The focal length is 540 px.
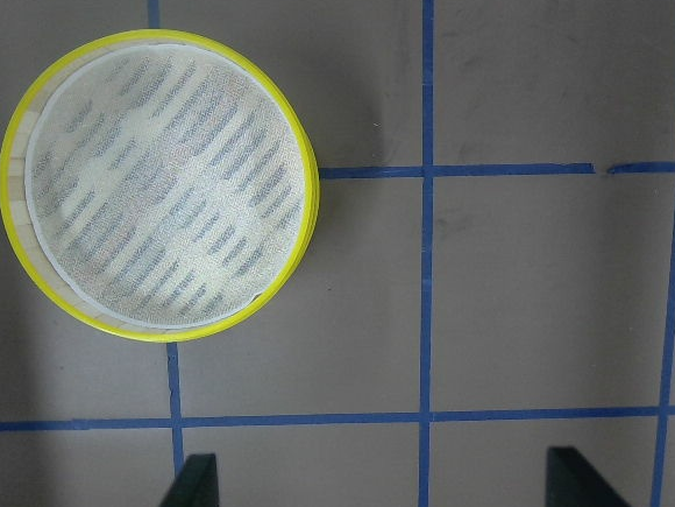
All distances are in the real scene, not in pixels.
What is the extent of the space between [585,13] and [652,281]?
256 millimetres

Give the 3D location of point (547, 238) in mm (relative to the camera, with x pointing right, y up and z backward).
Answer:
(198, 14, -505)

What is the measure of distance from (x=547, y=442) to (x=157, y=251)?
0.414 metres

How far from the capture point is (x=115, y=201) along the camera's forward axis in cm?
41.1

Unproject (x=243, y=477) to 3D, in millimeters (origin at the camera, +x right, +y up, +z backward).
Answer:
(-94, -224, -537)

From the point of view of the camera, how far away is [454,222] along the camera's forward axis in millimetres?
502

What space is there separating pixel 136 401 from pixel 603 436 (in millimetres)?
464

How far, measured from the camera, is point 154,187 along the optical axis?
0.410 meters

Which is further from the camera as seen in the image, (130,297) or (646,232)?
(646,232)

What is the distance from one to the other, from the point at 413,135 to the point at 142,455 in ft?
1.336

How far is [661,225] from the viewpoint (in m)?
0.504

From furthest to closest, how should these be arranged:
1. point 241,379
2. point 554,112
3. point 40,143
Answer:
point 241,379 > point 554,112 > point 40,143

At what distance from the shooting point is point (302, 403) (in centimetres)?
52.7

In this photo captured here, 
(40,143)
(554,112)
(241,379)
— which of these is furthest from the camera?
(241,379)

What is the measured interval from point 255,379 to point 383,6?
364 mm

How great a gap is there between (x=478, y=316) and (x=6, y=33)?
0.501m

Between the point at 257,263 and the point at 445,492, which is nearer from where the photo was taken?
the point at 257,263

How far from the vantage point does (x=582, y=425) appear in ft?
1.743

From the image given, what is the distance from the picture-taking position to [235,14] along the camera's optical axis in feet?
1.560

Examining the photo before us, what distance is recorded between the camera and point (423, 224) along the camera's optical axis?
502 millimetres

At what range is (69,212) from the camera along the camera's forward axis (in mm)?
410

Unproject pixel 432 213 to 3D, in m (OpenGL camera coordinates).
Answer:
(0.088, 0.037, -0.501)

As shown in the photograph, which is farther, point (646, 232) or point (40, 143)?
point (646, 232)
